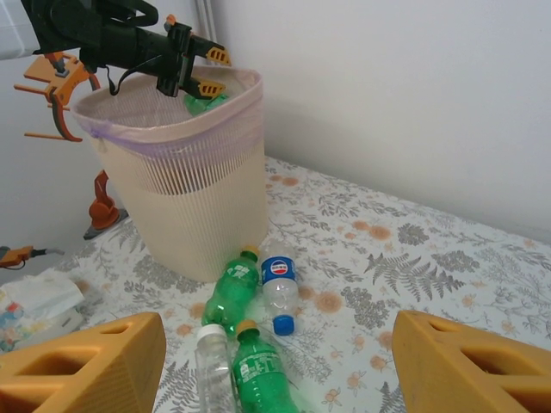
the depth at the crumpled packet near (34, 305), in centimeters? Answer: 50.9
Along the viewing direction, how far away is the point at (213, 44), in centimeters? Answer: 49.1
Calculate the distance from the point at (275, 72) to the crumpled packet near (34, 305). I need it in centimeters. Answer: 69.3
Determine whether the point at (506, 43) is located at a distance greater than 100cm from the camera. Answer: No.
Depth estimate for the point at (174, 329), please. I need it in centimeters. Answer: 52.4
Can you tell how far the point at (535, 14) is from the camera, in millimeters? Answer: 493
